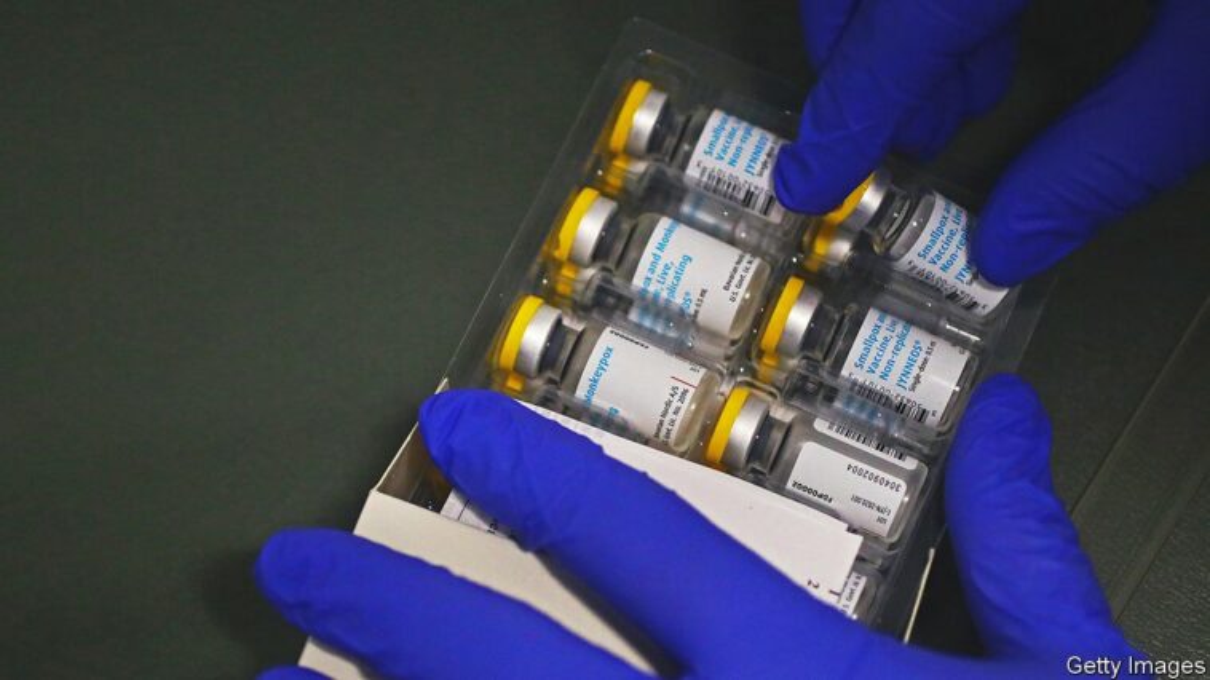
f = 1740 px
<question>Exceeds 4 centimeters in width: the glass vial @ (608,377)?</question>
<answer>No.</answer>
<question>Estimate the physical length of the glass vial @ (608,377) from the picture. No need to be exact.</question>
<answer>4 centimeters.</answer>
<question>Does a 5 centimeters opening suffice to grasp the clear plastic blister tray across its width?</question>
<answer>No.</answer>
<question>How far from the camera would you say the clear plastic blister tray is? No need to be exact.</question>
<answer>29 centimeters.</answer>
